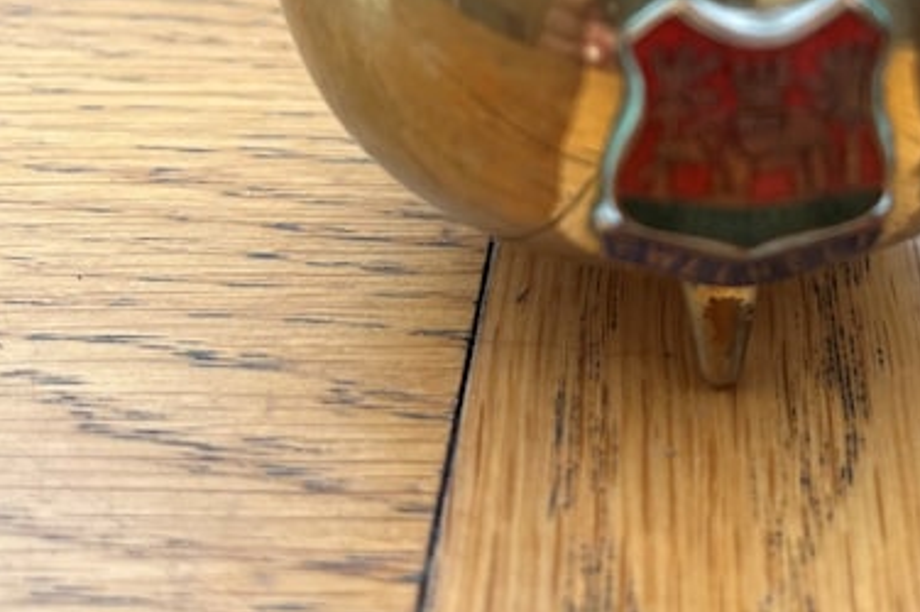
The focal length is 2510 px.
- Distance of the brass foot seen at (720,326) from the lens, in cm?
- 18.8 cm.
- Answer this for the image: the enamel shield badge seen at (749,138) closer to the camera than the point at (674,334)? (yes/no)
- Yes.
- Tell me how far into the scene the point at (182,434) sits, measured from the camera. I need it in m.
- 0.186 m.
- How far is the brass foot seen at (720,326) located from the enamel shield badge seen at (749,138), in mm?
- 25 mm.
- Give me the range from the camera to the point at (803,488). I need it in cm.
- 18.4 cm.
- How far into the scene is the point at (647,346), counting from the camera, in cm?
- 19.6 cm.
